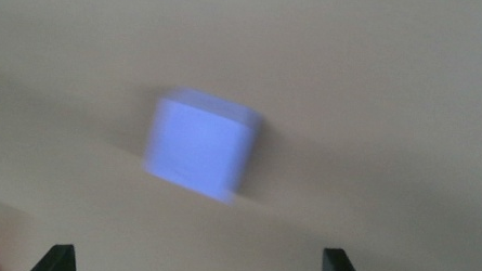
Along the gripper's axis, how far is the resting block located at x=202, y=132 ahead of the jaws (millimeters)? 139 millimeters.
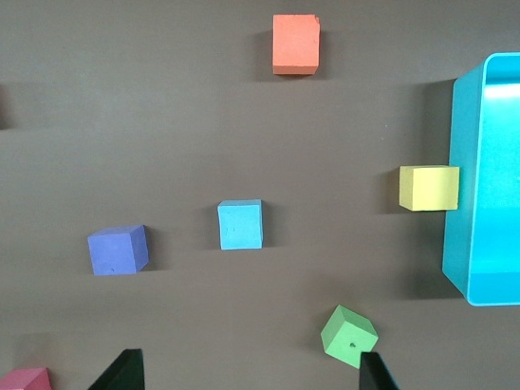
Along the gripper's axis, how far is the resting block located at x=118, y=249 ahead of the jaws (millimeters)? 359 millimeters.
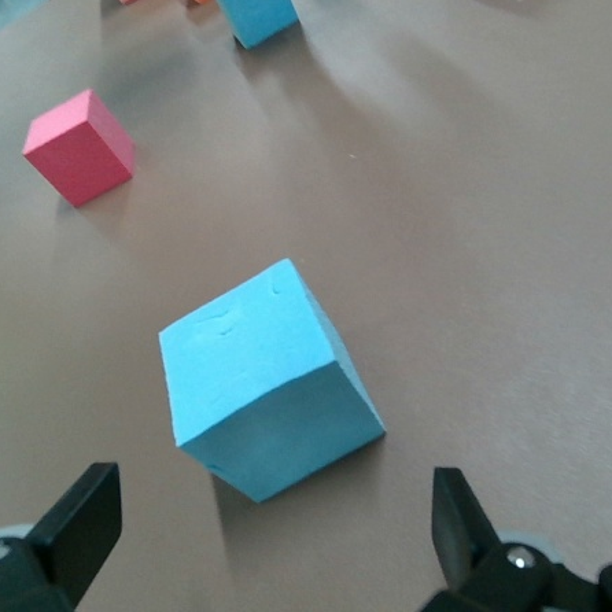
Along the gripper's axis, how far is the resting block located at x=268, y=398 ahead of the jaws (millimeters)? 21 millimeters.
